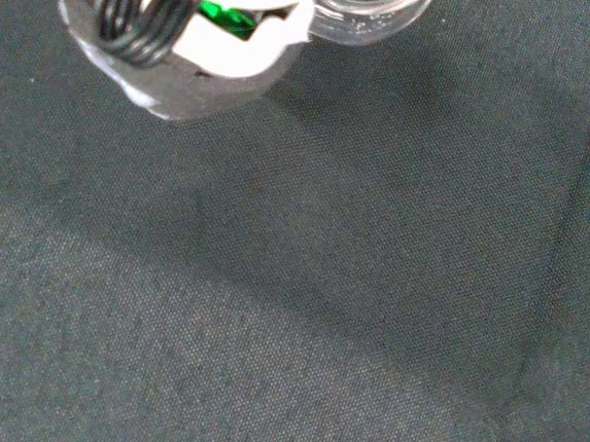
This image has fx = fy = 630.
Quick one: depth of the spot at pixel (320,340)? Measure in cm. around 15.6 centimetres
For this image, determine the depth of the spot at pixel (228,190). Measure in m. around 0.159 metres
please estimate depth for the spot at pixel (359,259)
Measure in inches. around 6.3 inches
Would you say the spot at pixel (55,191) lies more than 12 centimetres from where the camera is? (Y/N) Y
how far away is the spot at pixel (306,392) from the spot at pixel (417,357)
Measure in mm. around 29 millimetres
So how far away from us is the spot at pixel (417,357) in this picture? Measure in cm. around 15.8 centimetres
